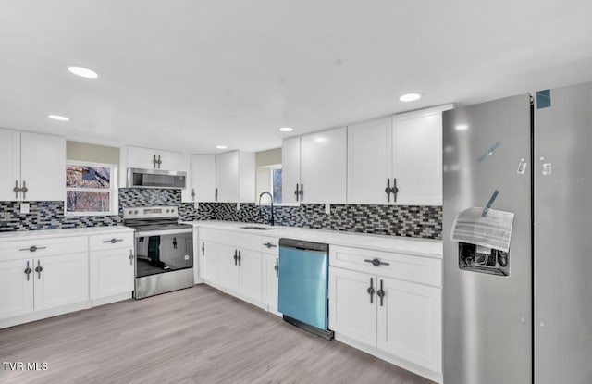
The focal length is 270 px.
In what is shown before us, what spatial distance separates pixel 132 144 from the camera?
4055 millimetres

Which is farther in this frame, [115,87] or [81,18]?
[115,87]

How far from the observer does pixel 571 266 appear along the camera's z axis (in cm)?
136

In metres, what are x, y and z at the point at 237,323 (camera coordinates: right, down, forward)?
(-0.65, 1.45, 3.04)

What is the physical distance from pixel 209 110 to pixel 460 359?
2668mm

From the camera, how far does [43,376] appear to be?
211cm

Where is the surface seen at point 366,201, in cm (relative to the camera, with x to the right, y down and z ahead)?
(73, 9, 282)

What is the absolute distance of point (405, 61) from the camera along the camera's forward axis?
5.27 feet

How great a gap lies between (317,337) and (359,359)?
50 centimetres

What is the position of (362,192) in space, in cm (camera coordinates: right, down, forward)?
(69, 1, 286)

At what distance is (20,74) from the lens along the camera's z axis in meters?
1.78

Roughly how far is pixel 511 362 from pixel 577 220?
2.75 ft

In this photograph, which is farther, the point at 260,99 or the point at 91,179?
the point at 91,179

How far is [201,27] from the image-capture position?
1285mm

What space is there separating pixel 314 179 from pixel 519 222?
6.81 ft

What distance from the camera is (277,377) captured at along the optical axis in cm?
210

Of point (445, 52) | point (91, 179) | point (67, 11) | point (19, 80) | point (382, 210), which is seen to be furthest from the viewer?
point (91, 179)

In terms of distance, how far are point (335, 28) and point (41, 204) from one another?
432cm

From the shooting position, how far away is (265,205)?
445 cm

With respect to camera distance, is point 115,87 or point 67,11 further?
point 115,87

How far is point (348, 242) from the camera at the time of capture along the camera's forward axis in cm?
253

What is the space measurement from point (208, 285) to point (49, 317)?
6.22 ft

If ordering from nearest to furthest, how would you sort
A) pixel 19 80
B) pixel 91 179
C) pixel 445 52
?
pixel 445 52, pixel 19 80, pixel 91 179
